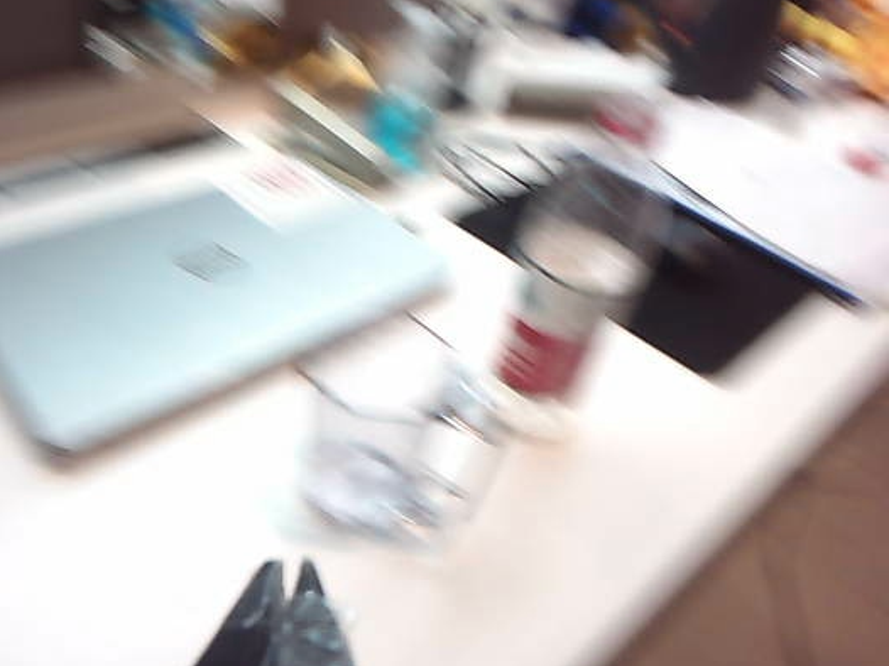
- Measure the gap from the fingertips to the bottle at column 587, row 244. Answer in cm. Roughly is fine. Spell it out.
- thirty-five centimetres
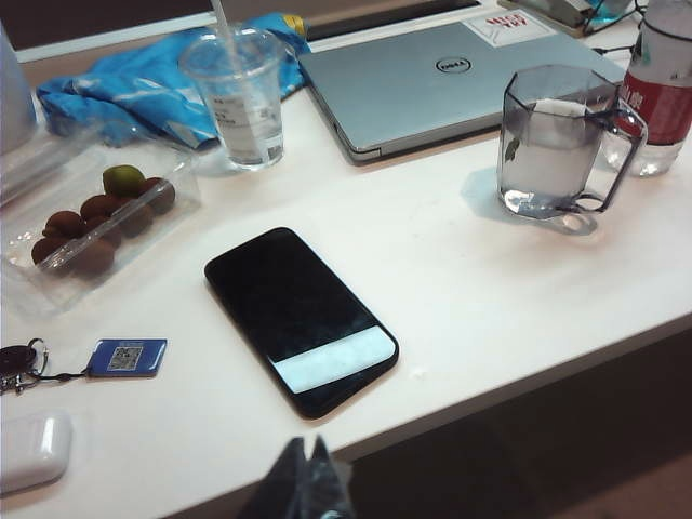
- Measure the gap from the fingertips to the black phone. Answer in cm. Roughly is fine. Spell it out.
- twenty-five centimetres
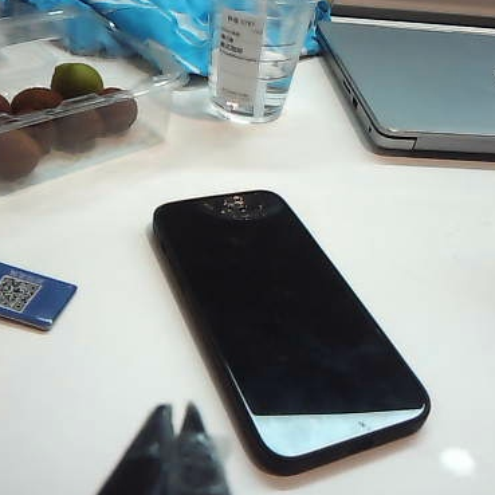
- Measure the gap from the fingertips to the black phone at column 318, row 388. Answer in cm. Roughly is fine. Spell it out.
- seventeen centimetres
